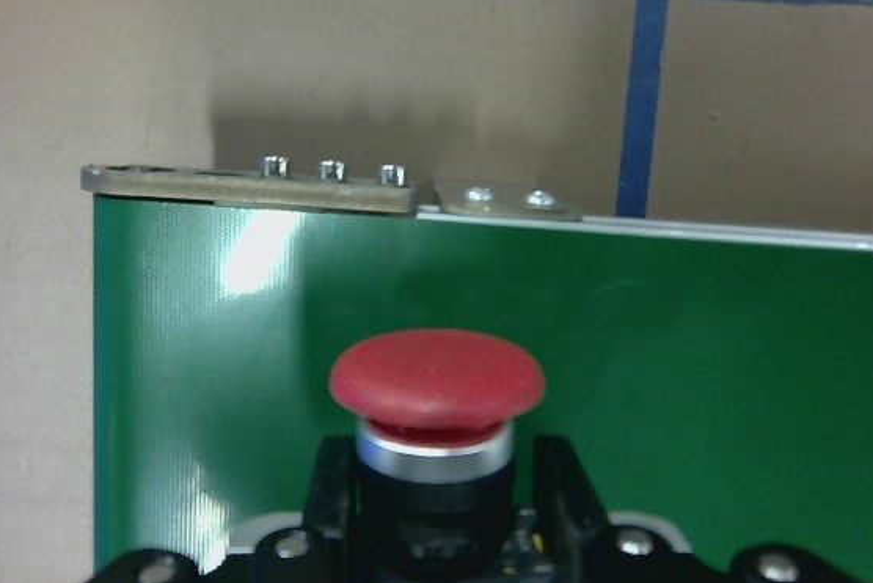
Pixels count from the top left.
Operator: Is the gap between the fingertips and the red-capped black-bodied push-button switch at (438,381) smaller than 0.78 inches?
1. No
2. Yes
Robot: 1
